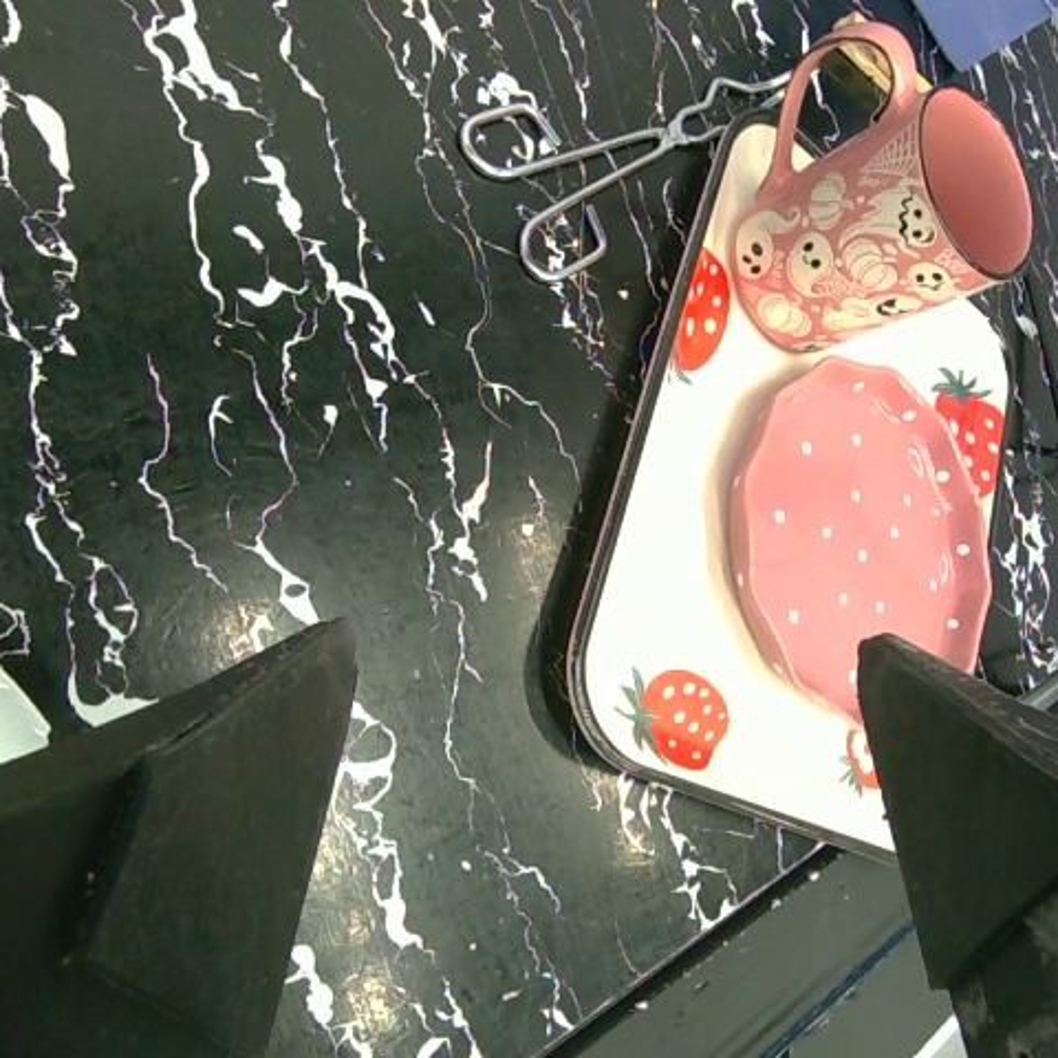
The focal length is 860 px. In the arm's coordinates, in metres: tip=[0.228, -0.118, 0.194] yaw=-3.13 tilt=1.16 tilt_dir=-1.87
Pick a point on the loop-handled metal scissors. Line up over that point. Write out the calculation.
Loop-handled metal scissors: at (673, 133)
Spot straight below the gripper: (305, 673)
Offset right in the picture ≈ 0.156 m
Offset up in the picture ≈ 0.273 m
Picture right, in the arm's axes = (cos(yaw), sin(yaw)) = (cos(-3.13), sin(-3.13)) = (-1.000, -0.012)
Picture up, in the arm's axes = (-sin(yaw), cos(yaw)) = (0.012, -1.000)
Move = offset right · picture right + offset up · picture up = 0.156 · (-1.000, -0.012) + 0.273 · (0.012, -1.000) = (-0.153, -0.275) m
Goal = tip + move = (0.228, -0.118) + (-0.153, -0.275) = (0.075, -0.393) m
Length of the move = √((-0.153)² + (-0.275)²) = 0.315 m
Lined up before moving (within 0.02 m)? 0.315 ≥ 0.02, so no
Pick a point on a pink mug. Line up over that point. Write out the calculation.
Pink mug: at (909, 219)
Spot straight below the gripper: (305, 673)
Offset right in the picture ≈ 0.197 m
Offset up in the picture ≈ 0.188 m
Picture right, in the arm's axes = (cos(yaw), sin(yaw)) = (cos(-3.13), sin(-3.13)) = (-1.000, -0.012)
Picture up, in the arm's axes = (-sin(yaw), cos(yaw)) = (0.012, -1.000)
Move = offset right · picture right + offset up · picture up = 0.197 · (-1.000, -0.012) + 0.188 · (0.012, -1.000) = (-0.195, -0.190) m
Goal = tip + move = (0.228, -0.118) + (-0.195, -0.190) = (0.033, -0.308) m
Length of the move = √((-0.195)² + (-0.190)²) = 0.272 m
Lined up before moving (within 0.02 m)? 0.272 ≥ 0.02, so no
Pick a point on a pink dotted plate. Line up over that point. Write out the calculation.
Pink dotted plate: at (860, 541)
Spot straight below the gripper: (305, 673)
Offset right in the picture ≈ 0.280 m
Offset up in the picture ≈ 0.078 m
Picture right, in the arm's axes = (cos(yaw), sin(yaw)) = (cos(-3.13), sin(-3.13)) = (-1.000, -0.012)
Picture up, in the arm's axes = (-sin(yaw), cos(yaw)) = (0.012, -1.000)
Move = offset right · picture right + offset up · picture up = 0.280 · (-1.000, -0.012) + 0.078 · (0.012, -1.000) = (-0.279, -0.081) m
Goal = tip + move = (0.228, -0.118) + (-0.279, -0.081) = (-0.051, -0.199) m
Length of the move = √((-0.279)² + (-0.081)²) = 0.291 m
Lined up before moving (within 0.02 m)? 0.291 ≥ 0.02, so no
